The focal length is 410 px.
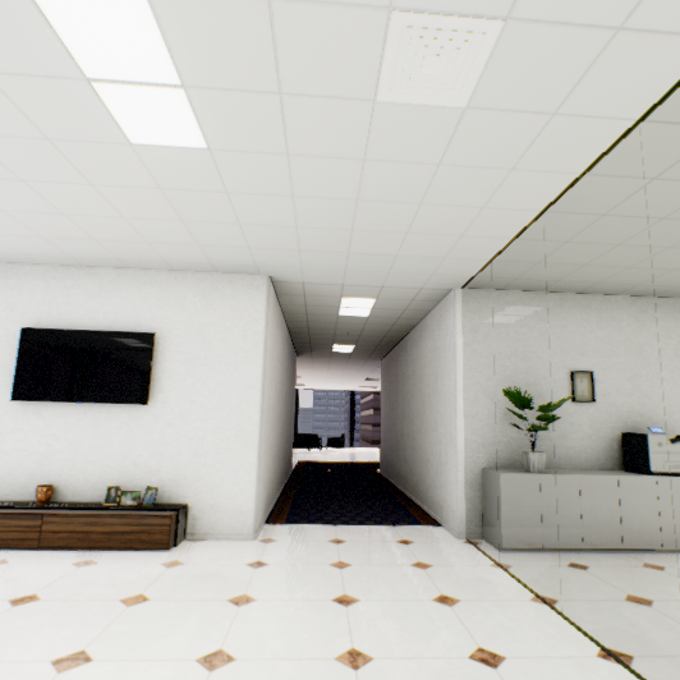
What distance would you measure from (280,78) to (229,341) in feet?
10.2

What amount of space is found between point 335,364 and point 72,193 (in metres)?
9.46

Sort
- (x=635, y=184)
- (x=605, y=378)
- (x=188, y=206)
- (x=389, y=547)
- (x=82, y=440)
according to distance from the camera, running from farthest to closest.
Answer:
1. (x=605, y=378)
2. (x=82, y=440)
3. (x=389, y=547)
4. (x=188, y=206)
5. (x=635, y=184)

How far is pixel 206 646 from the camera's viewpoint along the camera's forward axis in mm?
2262

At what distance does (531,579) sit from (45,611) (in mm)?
3664

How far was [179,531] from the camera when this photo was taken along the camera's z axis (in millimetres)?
4127

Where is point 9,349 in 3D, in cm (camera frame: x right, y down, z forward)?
(-369, 12, 463)

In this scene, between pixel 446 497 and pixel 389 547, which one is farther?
pixel 446 497

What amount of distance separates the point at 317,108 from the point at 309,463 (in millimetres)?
11395

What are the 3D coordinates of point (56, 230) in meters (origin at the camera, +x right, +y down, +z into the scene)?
(-2.66, -1.02, 3.96)

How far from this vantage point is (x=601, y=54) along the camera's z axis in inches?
76.8

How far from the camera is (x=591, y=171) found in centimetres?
280

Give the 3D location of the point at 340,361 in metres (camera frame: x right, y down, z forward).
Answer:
(0.03, 0.63, 11.56)

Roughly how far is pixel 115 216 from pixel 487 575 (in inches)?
177

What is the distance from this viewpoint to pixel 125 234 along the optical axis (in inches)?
157

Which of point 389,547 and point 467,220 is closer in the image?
point 467,220

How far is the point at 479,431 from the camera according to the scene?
15.8ft

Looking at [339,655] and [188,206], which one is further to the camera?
[188,206]

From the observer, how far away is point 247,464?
4.50 meters

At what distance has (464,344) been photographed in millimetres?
5030

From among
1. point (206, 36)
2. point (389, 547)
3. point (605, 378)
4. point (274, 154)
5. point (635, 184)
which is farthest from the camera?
point (605, 378)

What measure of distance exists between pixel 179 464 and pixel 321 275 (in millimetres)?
2673

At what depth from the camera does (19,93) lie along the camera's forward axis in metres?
2.33
